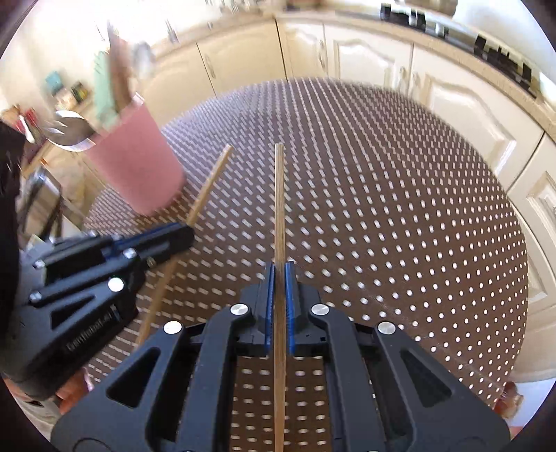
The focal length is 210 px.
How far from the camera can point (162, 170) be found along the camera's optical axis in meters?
0.191

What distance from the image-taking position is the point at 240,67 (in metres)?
0.890

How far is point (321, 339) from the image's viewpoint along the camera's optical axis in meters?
0.069

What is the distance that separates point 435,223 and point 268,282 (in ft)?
0.568

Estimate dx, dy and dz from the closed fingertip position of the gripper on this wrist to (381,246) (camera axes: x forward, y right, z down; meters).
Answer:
(0.035, 0.084, -0.011)

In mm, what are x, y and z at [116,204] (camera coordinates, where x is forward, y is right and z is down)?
(224, -215, -15)

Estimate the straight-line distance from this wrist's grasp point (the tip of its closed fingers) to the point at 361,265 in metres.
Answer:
0.071

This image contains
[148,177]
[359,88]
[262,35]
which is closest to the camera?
[148,177]

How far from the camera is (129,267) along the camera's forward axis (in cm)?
8.4

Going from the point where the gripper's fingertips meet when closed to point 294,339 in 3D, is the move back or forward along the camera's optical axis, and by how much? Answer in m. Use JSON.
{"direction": "back", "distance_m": 0.061}

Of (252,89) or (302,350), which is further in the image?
(252,89)

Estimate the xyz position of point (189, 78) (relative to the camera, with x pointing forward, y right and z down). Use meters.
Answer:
(0.829, -0.437, -0.678)

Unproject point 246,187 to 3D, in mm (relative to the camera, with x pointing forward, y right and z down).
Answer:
(201, -31, -27)

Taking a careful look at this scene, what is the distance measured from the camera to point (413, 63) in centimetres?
39.5

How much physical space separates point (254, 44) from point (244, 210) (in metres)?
1.052

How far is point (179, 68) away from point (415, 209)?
1.094 m

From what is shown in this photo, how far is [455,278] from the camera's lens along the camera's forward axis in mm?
139

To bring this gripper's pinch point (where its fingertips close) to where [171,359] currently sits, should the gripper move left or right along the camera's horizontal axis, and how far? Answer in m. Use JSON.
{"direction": "left", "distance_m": 0.035}

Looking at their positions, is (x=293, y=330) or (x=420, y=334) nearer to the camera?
(x=293, y=330)

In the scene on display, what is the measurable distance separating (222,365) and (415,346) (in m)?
0.064

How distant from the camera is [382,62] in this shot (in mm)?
488

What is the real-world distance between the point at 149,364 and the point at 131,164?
175 millimetres

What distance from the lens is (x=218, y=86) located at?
92.9 centimetres

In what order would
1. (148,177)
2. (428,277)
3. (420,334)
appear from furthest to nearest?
(148,177)
(428,277)
(420,334)

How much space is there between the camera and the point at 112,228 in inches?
7.94

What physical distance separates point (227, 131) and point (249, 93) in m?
0.118

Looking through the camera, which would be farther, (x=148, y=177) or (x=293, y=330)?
(x=148, y=177)
